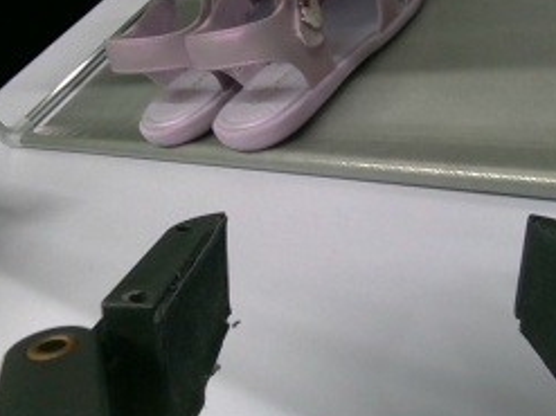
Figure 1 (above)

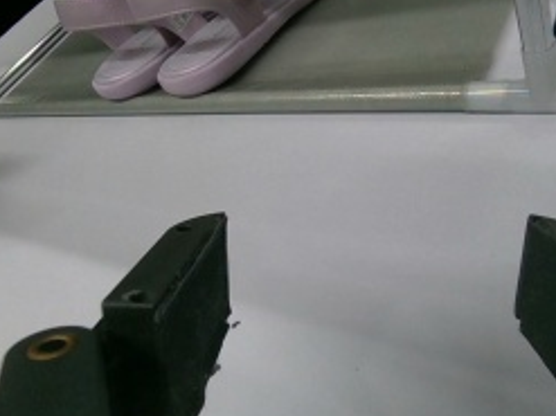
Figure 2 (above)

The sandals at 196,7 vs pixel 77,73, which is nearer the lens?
sandals at 196,7
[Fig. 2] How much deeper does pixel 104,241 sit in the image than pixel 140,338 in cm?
18.2
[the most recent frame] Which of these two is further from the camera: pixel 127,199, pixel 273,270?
pixel 127,199
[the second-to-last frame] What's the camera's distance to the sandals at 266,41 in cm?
21.6
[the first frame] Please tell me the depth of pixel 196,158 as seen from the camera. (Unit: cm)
28.1
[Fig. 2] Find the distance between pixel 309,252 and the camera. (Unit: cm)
18.3
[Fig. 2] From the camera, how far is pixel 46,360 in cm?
6.5
